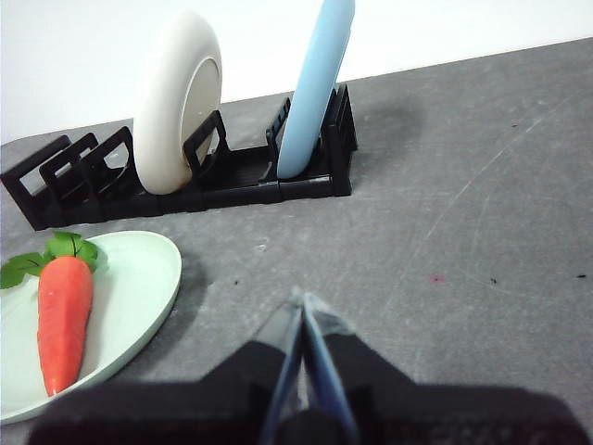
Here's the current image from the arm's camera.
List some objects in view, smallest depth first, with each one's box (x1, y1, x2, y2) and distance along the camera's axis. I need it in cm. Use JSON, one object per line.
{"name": "orange toy carrot", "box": [1, 232, 97, 396], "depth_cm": 33.3}
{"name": "light blue plate", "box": [277, 0, 355, 179], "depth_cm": 33.5}
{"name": "white plate", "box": [0, 232, 182, 424], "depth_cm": 36.4}
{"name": "white plate", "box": [133, 10, 221, 195], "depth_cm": 38.5}
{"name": "black dish rack", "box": [0, 85, 357, 230], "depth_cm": 52.3}

